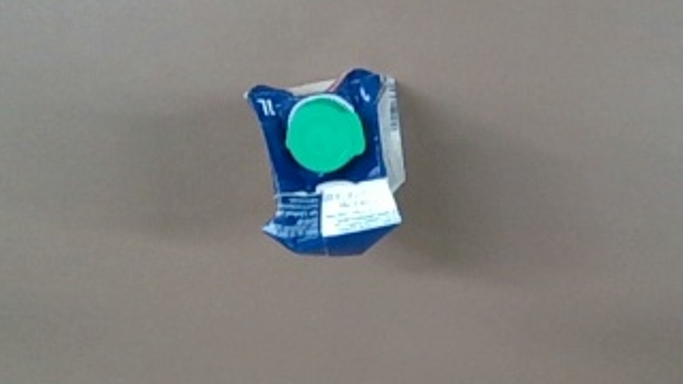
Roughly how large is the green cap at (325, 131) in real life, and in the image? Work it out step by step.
Physical size ~ 3.4 cm
Endpoints: (325, 94), (325, 173)
Size in the image = 173 - 94 = 79 px
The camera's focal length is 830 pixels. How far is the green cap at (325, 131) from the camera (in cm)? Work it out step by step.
Distance from the camera = focal length * physical size / size in the image = 830 * 3.4 / 79 = 35.7 cm
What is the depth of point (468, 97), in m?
0.546
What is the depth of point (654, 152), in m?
0.548
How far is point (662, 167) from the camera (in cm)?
55.0
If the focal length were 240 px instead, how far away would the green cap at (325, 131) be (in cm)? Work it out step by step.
Distance from the camera = focal length * physical size / size in the image = 240 * 3.4 / 79 = 10.3 cm
